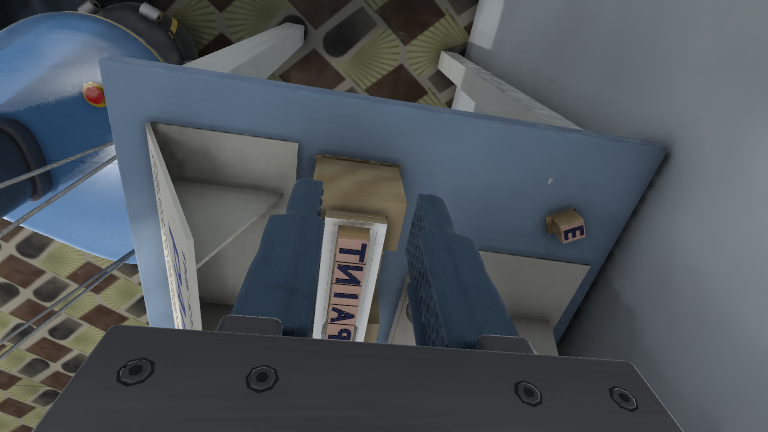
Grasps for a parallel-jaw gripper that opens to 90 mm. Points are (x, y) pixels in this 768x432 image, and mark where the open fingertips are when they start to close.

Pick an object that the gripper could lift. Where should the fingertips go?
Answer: [[527, 228], [598, 218]]

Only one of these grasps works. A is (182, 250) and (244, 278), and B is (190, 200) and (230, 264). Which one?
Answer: A

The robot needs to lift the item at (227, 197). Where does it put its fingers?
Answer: [[183, 254], [243, 257]]

